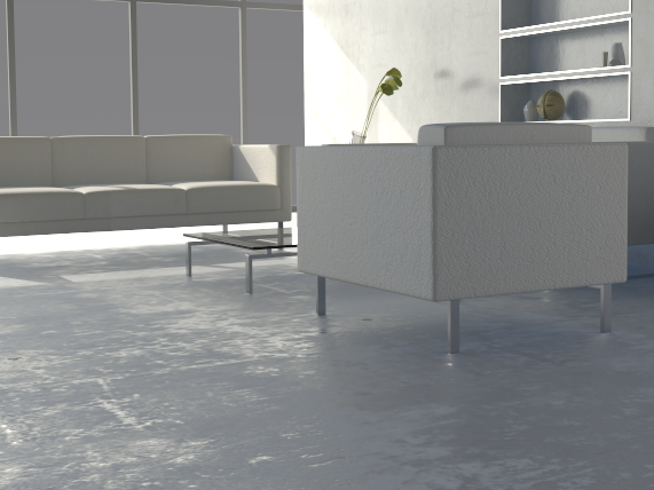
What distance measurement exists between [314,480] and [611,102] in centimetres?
386

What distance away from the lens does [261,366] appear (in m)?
2.77

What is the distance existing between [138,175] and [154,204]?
25.2 inches

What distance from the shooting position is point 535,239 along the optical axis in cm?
304

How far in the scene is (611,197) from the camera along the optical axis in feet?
10.4

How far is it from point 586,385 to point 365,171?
96cm

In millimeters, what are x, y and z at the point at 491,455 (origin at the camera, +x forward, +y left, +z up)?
(2003, -318, -406)

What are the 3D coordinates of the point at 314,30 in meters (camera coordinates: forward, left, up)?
(7.33, 0.09, 1.56)

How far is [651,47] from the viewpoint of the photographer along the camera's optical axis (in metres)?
4.72

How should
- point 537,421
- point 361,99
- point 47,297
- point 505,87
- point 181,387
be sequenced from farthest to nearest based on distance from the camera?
point 361,99, point 505,87, point 47,297, point 181,387, point 537,421

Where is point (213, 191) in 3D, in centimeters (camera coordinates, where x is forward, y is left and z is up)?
(554, 62, 29)

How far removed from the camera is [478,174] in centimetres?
291

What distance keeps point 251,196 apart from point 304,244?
2.20m

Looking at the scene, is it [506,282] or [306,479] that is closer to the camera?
[306,479]

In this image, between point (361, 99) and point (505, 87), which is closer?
point (505, 87)

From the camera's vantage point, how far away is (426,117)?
6.23 metres

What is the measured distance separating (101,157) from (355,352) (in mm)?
3272

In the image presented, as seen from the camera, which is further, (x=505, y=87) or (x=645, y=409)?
(x=505, y=87)

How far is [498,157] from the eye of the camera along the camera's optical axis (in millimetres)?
2944

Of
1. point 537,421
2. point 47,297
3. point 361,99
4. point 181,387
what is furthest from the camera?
point 361,99

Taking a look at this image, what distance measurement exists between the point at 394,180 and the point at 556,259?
1.79 feet

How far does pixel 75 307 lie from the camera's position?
377 centimetres

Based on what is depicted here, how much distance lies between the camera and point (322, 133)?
7.32 metres
